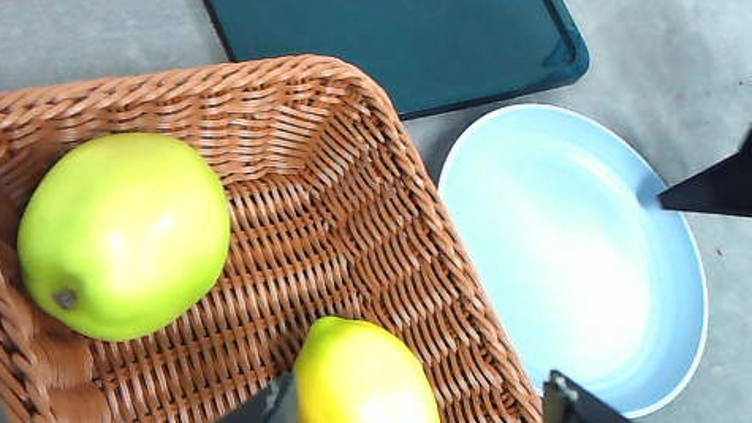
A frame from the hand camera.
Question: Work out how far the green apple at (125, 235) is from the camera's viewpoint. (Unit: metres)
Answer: 0.254

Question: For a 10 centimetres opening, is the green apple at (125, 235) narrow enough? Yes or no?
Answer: Yes.

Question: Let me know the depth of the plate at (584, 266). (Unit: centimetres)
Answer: 46.8

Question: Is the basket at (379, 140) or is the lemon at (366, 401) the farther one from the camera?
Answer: basket

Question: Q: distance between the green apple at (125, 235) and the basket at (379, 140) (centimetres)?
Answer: 14.0

